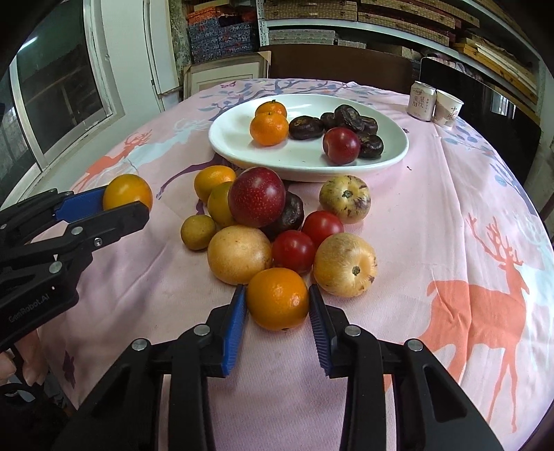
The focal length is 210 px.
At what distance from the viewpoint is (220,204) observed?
0.156 m

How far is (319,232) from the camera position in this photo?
143 mm

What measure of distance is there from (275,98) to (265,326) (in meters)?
0.352

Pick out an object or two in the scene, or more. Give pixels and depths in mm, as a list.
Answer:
- orange mandarin [277,298]: 105 mm

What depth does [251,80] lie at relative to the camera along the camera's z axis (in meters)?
0.574

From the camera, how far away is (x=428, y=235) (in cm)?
15.7

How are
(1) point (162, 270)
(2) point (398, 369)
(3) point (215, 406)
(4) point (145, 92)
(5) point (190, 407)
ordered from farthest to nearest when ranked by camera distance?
(4) point (145, 92) → (1) point (162, 270) → (3) point (215, 406) → (2) point (398, 369) → (5) point (190, 407)

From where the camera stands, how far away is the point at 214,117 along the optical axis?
35.7cm

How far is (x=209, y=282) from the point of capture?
14.4cm

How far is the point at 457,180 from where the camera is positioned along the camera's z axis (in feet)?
0.676

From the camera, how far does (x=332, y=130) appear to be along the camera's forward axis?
0.199 m

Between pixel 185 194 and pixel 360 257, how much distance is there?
184mm

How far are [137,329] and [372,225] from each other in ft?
0.667

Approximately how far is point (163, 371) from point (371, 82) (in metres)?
1.330

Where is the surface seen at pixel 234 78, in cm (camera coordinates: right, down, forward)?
(-27.5, -98.5, 104.9)

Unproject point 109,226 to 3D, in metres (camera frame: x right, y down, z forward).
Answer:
(-0.090, -0.006, 0.087)

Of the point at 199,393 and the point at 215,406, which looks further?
the point at 215,406

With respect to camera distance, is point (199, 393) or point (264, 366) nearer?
point (199, 393)
